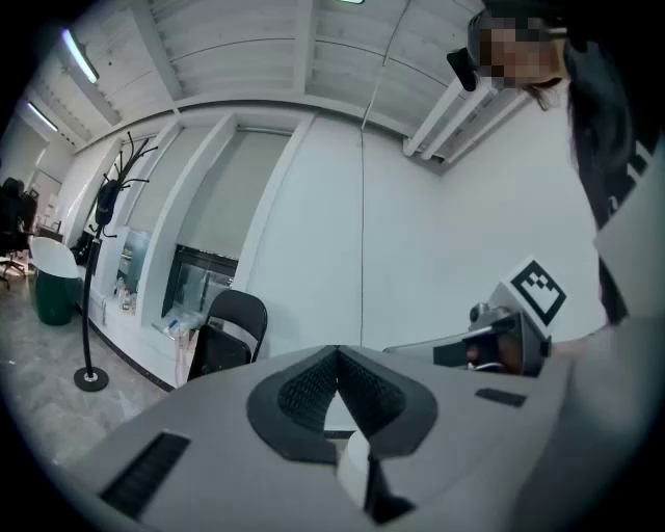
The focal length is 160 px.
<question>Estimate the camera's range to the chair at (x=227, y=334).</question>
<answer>about 0.726 meters</answer>
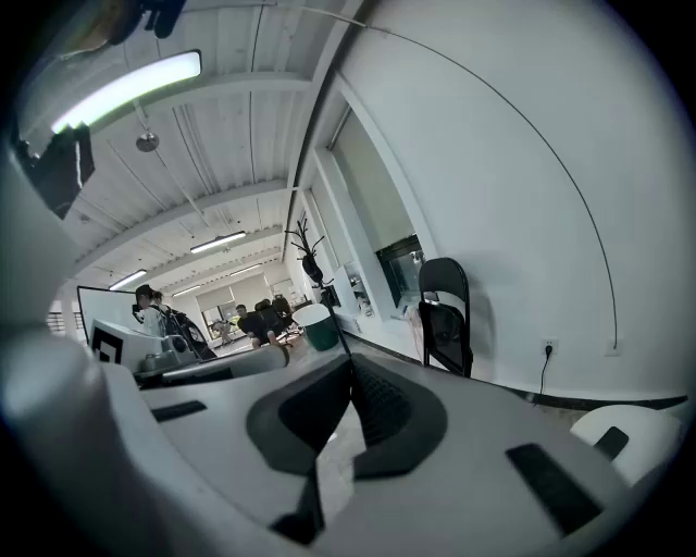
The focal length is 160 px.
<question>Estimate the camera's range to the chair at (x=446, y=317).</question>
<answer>about 0.794 meters</answer>
